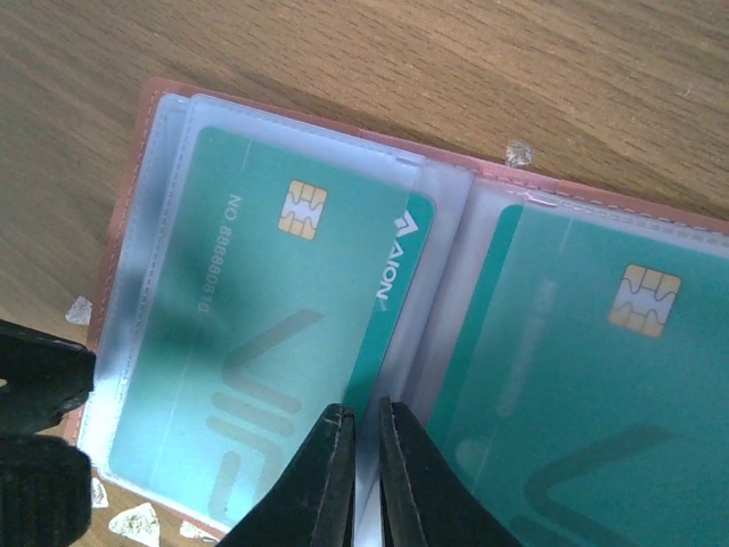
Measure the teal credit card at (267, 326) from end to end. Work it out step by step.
Physical size ≈ 8.5 cm
Edge pixels: (207, 518), (319, 161)
Size in the image = √((319 - 207)² + (518 - 161)²) = 374 px
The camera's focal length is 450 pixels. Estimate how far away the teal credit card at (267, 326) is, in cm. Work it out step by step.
Distance = focal length × physical size / size in the image = 450 × 8.5 / 374 = 10.2 cm
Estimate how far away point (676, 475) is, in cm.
7.5
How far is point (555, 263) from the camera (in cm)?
8.0
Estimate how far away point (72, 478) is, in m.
0.065
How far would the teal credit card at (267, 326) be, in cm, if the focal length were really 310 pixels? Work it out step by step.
Distance = focal length × physical size / size in the image = 310 × 8.5 / 374 = 7.0 cm
